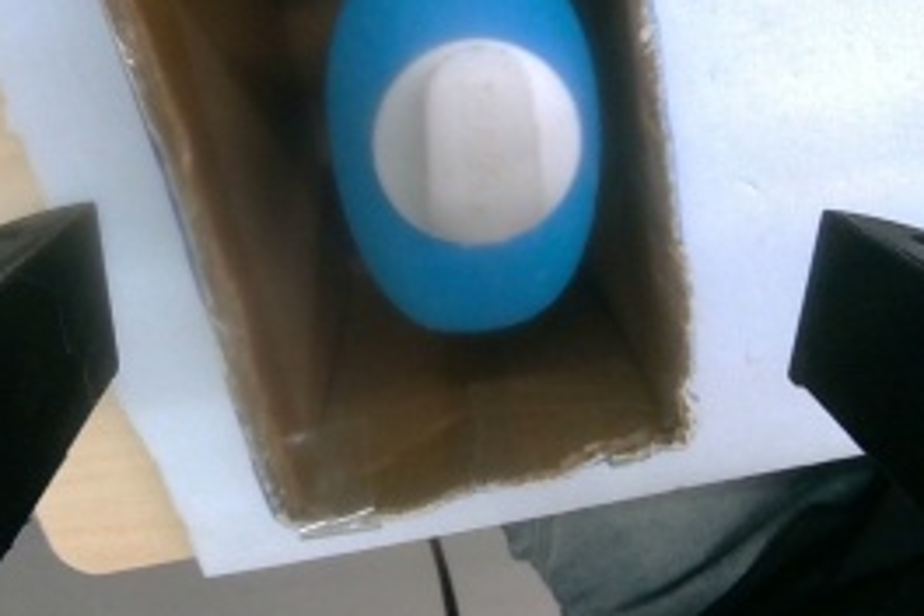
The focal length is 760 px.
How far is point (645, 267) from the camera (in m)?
0.161
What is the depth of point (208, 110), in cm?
17.5
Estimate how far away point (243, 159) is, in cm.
19.3
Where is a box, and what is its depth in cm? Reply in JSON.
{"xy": [414, 411], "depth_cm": 19.8}
